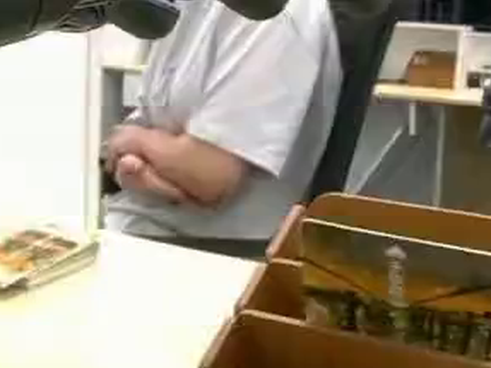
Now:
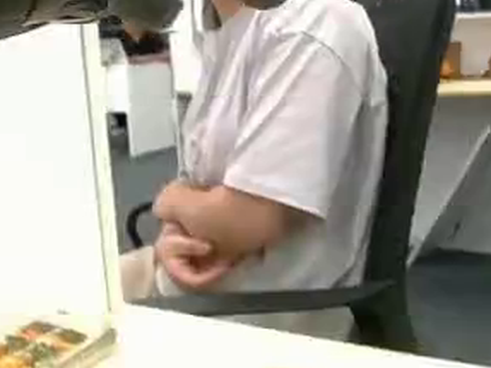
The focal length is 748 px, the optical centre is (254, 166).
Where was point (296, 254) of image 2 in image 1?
[249, 208]
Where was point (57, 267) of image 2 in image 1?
[49, 186]
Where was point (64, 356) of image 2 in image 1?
[60, 257]
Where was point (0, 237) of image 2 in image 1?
[8, 151]
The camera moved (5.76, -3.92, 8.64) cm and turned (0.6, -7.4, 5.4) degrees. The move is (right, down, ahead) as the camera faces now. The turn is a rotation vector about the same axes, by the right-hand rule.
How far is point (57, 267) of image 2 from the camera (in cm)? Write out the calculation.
Same point in image 1: (49, 186)
Lens distortion: small
With the camera's turn undone = (49, 186) rotated by (-0.6, 7.4, -5.4) degrees = (153, 207)
Disparity in x = 153 - 57 = 96 px
Pixels from centre = 153 - 254 = -101 px
Depth = (focal length * move right - pixels from centre * move ahead) / disparity = (748 * 5.76 - (-101) * 8.64) / 96 = (4308.48 - (-872.64)) / 96 = 5181.12 / 96 = 54.0 cm
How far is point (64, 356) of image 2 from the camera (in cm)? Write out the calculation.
Same point in image 1: (60, 257)
Lens distortion: small
With the camera's turn undone = (60, 257) rotated by (-0.6, 7.4, -5.4) degrees = (169, 276)
Disparity in x = 169 - 64 = 105 px
Pixels from centre = 169 - 254 = -85 px
Depth = (focal length * move right - pixels from centre * move ahead) / disparity = (748 * 5.76 - (-85) * 8.64) / 105 = (4308.48 - (-734.4)) / 105 = 5042.88 / 105 = 48.0 cm
